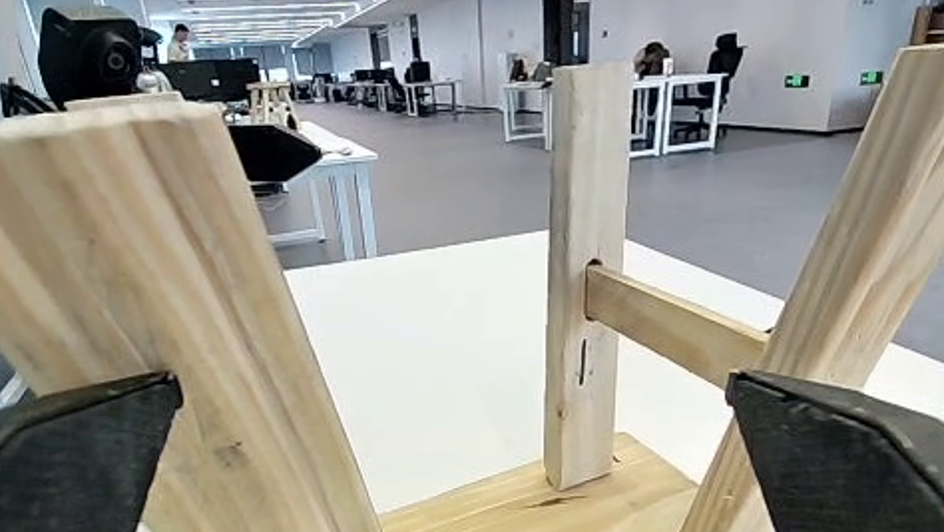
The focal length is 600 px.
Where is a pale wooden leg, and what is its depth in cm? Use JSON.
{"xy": [592, 94], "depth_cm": 23.3}
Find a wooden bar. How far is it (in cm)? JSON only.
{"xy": [96, 236], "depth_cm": 9.4}
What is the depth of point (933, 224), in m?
0.159
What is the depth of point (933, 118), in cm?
13.7
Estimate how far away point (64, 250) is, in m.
0.093
